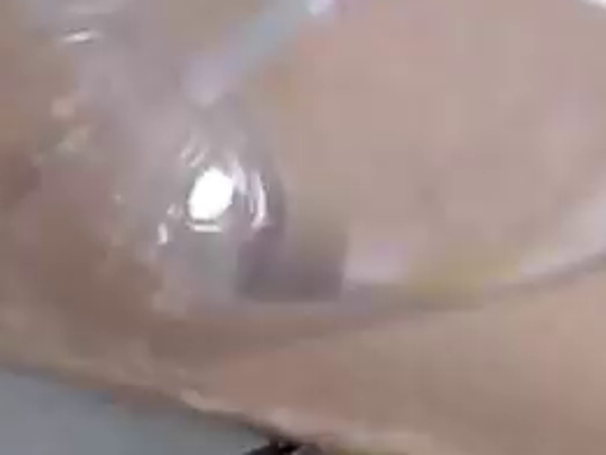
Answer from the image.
How long would a straight line from pixel <170, 435> to pixel <481, 61> be, in mm?
77 millimetres

Give me the depth of pixel <235, 186>. Report lengths in mm.
147 millimetres

What's the distance to pixel <170, 435> from the camera position, in mm?
135 millimetres

depth of pixel <481, 61>
Report lengths in mm.
167 millimetres

Any idea how far pixel <303, 263> is from pixel <235, 186>, in mm?
14 millimetres

How far does pixel <244, 358> lie from the point of view of this shot, in mm?
141 millimetres

Distance, pixel <244, 358> to pixel <233, 214>, in mm?
20 millimetres

How far away from the viewer does pixel <303, 263> sit, in mm?
147 millimetres

